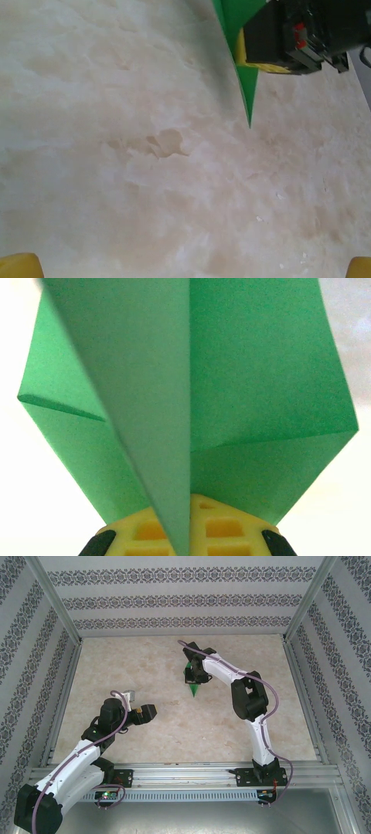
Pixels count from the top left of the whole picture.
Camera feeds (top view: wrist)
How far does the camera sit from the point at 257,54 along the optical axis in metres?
0.28

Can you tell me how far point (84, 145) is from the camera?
0.23m

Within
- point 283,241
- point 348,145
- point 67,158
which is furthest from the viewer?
point 348,145

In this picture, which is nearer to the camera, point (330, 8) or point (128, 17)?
point (330, 8)

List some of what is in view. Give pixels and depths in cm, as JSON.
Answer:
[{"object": "nose", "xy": [248, 118], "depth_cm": 33.6}]

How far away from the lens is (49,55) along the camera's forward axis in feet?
0.77

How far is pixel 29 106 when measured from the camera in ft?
0.69

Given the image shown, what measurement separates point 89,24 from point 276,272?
29.6 centimetres

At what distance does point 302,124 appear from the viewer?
44.8 centimetres

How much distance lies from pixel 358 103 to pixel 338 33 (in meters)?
0.47

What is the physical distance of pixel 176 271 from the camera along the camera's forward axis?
23.1 cm

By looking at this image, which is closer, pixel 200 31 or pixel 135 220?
pixel 135 220

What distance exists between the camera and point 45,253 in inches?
7.17

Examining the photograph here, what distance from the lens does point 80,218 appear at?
0.20m

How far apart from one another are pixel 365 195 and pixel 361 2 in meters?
0.38

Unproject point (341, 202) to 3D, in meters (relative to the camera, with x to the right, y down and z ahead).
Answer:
(0.231, 0.094, 0.438)

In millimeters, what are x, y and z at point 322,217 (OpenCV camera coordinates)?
(182, 104, 393)

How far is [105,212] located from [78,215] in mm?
19
